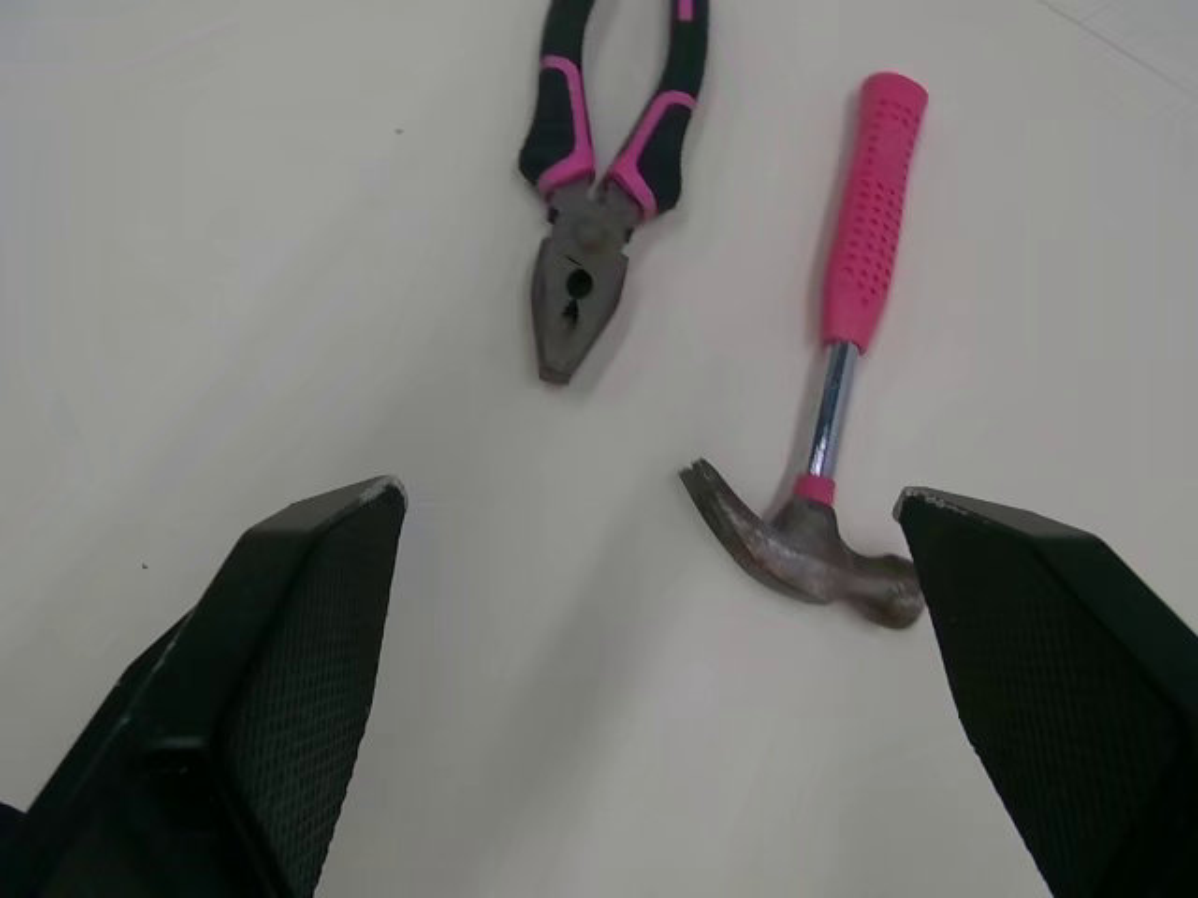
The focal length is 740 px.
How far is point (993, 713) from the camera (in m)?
0.08
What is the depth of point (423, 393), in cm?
20.0
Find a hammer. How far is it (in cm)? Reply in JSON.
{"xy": [796, 552], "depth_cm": 19.8}
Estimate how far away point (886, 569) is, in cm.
20.2
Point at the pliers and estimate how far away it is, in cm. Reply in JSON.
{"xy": [581, 272], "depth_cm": 20.7}
